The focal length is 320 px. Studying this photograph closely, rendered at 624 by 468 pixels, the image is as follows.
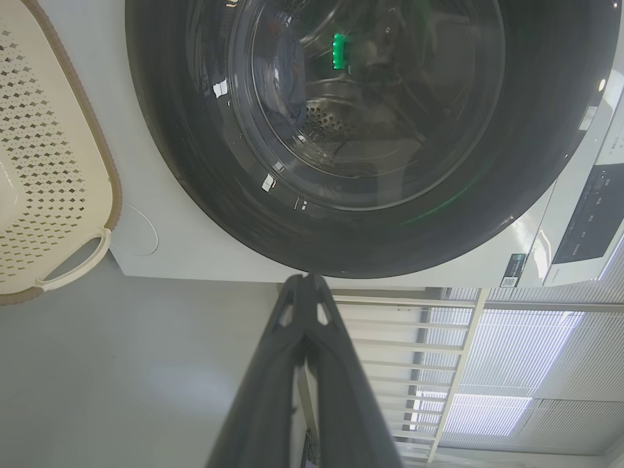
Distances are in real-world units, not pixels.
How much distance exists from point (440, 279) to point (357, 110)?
270mm

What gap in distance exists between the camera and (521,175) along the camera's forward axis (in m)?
0.327

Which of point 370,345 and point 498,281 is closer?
point 498,281

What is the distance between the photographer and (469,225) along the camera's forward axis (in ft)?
1.213

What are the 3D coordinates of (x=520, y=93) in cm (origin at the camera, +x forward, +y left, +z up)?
(29.8, -20.5, 13.8)

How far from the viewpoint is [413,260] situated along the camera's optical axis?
1.327ft

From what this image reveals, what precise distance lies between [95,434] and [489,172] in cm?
72.0

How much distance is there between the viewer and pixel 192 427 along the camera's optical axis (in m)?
0.840

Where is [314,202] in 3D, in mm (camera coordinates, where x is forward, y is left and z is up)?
(411, -4, 41)

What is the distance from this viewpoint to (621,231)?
1.324ft

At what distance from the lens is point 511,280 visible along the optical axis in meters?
0.451

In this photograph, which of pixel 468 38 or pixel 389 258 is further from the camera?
pixel 389 258

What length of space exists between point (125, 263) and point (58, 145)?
23.2 centimetres

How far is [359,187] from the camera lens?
40.8cm

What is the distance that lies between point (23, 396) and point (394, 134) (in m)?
0.594

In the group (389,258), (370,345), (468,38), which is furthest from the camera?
(370,345)

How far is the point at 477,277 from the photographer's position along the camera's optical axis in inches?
17.81

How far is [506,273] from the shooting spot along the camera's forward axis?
44.5 centimetres

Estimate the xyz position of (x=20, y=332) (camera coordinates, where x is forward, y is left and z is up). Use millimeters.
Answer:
(405, 386, -131)

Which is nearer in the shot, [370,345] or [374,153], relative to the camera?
[374,153]

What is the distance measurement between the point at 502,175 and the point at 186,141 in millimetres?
353

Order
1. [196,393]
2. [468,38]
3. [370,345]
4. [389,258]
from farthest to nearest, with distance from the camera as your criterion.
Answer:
[370,345] > [196,393] > [389,258] > [468,38]

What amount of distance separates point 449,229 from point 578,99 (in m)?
0.176
